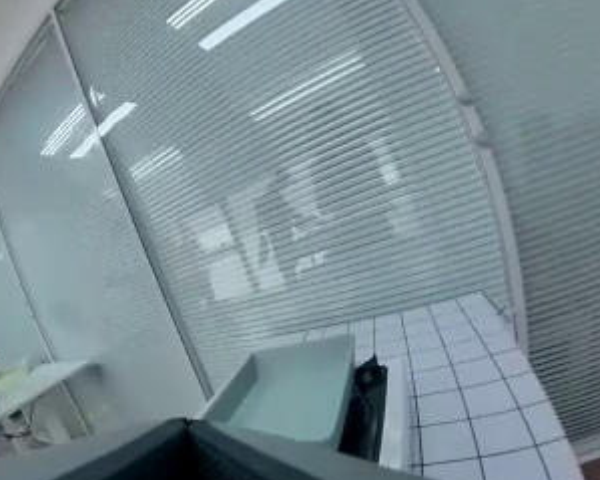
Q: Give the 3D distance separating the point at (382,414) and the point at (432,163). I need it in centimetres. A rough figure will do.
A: 65 centimetres
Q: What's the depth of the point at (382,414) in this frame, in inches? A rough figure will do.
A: 12 inches from the camera.
